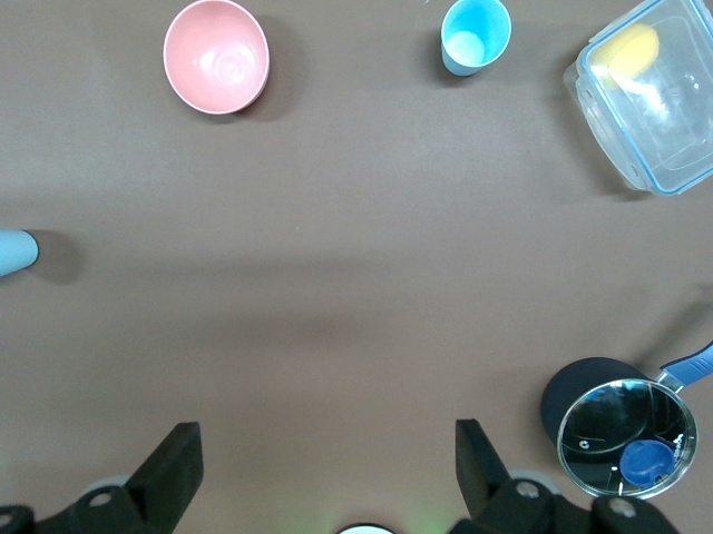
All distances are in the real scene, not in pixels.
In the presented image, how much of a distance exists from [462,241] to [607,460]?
361 mm

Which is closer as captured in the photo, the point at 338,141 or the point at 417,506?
the point at 338,141

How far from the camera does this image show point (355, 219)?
599 mm

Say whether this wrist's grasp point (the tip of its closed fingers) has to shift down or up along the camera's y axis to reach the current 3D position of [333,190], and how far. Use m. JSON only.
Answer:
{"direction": "up", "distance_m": 0.167}

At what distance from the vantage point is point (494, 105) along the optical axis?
1.826ft

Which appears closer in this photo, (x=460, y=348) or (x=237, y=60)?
(x=237, y=60)

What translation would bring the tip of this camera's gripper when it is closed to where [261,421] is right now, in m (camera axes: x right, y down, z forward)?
(-0.142, 0.178, 0.505)

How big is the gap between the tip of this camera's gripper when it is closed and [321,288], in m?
0.461

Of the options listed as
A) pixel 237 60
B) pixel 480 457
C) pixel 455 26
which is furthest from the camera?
pixel 237 60

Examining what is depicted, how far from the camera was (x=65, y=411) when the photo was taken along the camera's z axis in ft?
2.276

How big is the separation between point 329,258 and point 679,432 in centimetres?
51.6

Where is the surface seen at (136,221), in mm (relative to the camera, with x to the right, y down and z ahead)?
(-325, -68, 625)

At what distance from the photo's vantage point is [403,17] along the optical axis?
21.46 inches

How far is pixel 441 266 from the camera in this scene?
602mm

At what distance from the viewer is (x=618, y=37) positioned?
0.473 meters

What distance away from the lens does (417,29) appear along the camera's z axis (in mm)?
547

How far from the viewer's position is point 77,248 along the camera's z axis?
640mm

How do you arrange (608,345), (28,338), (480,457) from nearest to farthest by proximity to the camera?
(480,457), (608,345), (28,338)

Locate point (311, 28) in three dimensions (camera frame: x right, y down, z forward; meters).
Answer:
(-0.062, -0.313, 0.556)

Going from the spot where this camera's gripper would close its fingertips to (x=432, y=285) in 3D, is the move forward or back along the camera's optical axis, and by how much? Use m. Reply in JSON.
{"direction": "forward", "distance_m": 0.444}

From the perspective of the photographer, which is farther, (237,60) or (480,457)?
(237,60)

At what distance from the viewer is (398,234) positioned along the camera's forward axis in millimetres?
598

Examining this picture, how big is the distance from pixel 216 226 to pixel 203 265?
0.062 m

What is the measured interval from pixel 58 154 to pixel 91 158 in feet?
0.166

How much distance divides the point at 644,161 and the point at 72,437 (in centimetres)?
92.0

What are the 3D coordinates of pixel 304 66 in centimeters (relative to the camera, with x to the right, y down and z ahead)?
(-7.2, -26.8, 56.6)

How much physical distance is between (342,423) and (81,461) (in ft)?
1.465
